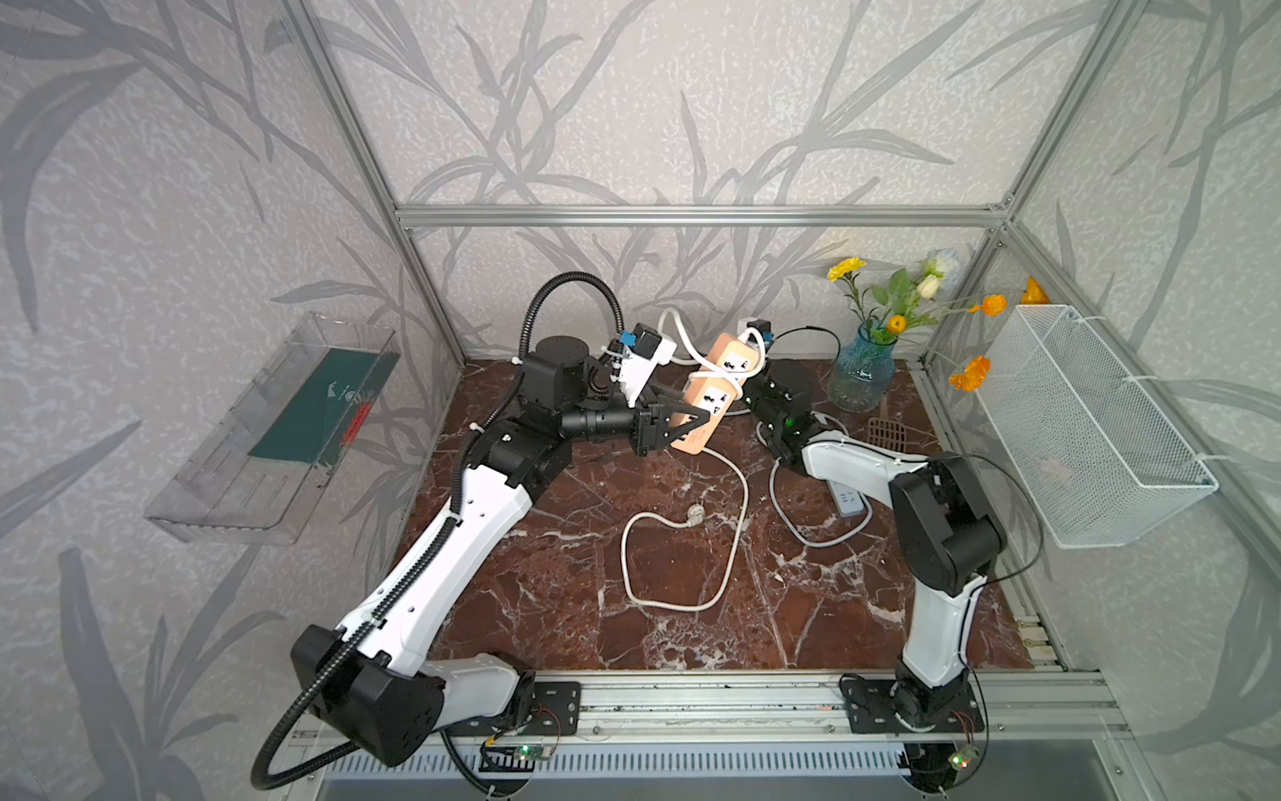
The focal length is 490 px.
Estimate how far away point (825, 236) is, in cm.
102.9
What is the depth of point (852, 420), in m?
1.128
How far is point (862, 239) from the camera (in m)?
1.032
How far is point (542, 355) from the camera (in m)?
0.516
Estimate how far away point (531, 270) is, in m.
1.078
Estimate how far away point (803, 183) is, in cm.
93.7
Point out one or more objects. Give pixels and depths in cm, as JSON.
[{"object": "aluminium frame back bar", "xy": [965, 217], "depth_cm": 96.2}, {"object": "green book in tray", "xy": [318, 420], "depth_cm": 68.6}, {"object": "blue glass vase", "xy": [862, 373], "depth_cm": 104.8}, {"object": "artificial flower bouquet", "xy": [888, 313], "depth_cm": 101.8}]
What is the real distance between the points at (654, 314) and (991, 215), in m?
0.710
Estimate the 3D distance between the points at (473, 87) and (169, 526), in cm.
74.2
